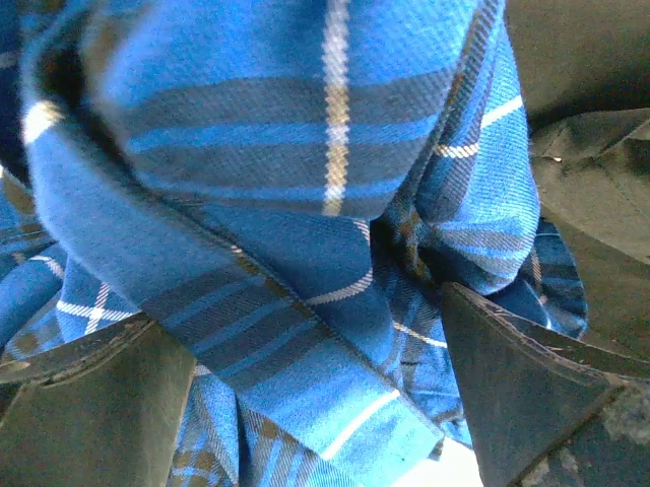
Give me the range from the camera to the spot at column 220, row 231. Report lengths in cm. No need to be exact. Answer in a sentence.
Seen from the camera, the spot at column 220, row 231 lies at a depth of 10 centimetres.

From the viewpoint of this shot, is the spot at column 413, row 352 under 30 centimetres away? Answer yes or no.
Yes.

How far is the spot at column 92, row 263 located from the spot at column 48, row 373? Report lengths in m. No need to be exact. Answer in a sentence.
A straight line from the spot at column 92, row 263 to the spot at column 48, row 373 would be 0.03 metres long.

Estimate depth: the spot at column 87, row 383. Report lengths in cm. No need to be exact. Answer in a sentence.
Seen from the camera, the spot at column 87, row 383 lies at a depth of 8 centimetres.

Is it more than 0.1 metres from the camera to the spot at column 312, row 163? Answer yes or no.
No.

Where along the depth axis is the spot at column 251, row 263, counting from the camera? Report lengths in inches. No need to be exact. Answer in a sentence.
From the lens, the spot at column 251, row 263 is about 4 inches away.

